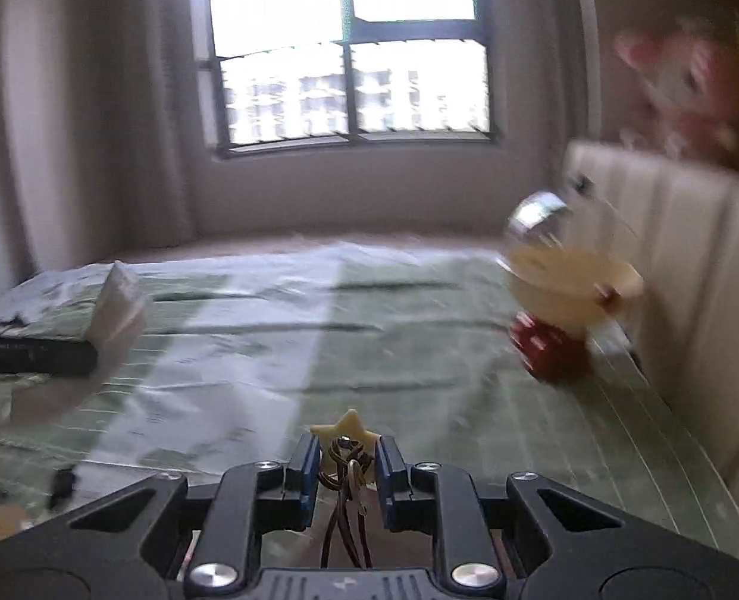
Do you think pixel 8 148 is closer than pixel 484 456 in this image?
No

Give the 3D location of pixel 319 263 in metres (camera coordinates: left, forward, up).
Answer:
(0.127, 1.139, 0.094)

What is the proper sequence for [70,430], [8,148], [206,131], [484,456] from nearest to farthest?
[484,456]
[70,430]
[8,148]
[206,131]

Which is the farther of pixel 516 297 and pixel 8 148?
pixel 8 148

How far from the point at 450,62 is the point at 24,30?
1.940 metres

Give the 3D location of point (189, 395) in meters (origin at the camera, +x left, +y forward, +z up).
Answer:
(0.273, 0.626, -0.141)

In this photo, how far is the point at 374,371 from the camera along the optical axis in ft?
2.174

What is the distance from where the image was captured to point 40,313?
1012 millimetres

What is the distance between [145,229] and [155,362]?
5.384 feet

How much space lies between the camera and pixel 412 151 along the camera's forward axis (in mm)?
1938

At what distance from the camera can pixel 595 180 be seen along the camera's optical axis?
0.895m

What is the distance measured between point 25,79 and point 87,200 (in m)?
0.713

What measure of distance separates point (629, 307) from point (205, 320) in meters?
0.773

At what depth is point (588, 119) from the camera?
5.175 feet

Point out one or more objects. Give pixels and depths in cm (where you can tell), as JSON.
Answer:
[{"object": "blurred plush doll", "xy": [692, 76]}, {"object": "small yellow star charm", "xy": [348, 424]}, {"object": "headboard", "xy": [696, 249], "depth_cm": 48.5}]

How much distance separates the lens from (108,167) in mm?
1957

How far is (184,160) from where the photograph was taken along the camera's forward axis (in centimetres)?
204.9

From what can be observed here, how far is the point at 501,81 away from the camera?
1749 mm
